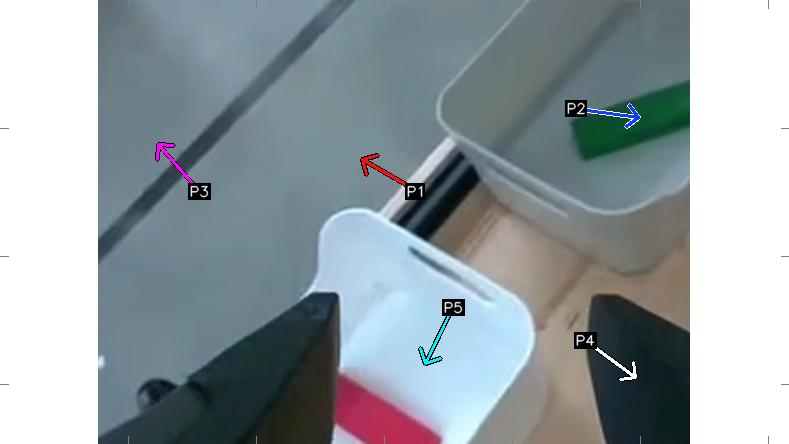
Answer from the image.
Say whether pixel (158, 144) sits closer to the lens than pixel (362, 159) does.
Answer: no
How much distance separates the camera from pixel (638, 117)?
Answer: 42.3 centimeters
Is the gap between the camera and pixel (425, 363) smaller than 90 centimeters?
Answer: yes
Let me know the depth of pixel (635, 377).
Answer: 8.9 centimeters
